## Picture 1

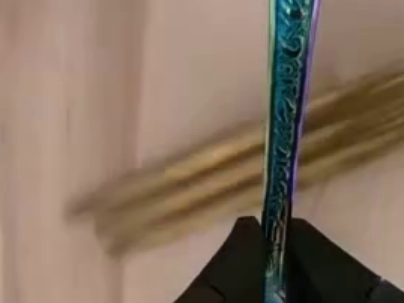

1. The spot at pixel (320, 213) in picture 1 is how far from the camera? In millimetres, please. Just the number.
138
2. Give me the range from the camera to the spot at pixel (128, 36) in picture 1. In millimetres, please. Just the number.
139
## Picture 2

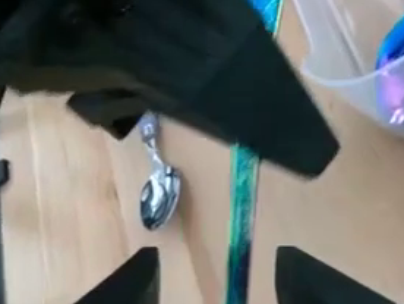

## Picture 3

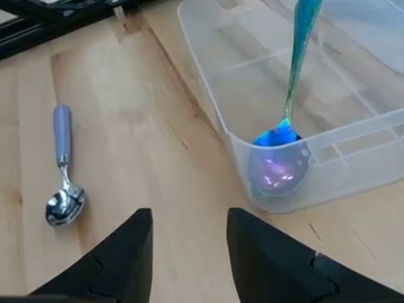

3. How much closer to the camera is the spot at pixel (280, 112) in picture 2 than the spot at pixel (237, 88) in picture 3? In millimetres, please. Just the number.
237
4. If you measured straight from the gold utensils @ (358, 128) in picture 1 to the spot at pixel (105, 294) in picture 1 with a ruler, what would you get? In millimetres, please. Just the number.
102
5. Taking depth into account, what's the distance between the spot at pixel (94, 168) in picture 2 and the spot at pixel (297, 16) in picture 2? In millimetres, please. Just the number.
189
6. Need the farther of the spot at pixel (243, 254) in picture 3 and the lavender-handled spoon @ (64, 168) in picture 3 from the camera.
lavender-handled spoon @ (64, 168) in picture 3
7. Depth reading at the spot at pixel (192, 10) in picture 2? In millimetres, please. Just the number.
118
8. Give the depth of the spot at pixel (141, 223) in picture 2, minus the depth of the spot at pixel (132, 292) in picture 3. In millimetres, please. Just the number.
254
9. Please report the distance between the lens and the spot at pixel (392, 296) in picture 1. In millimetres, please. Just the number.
68
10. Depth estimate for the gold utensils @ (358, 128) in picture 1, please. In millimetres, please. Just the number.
125
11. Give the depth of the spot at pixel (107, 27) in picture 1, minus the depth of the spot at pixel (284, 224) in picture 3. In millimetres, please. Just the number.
-117
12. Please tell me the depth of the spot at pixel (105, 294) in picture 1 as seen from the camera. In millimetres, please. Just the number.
169
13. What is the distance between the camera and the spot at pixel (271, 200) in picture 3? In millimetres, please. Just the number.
254
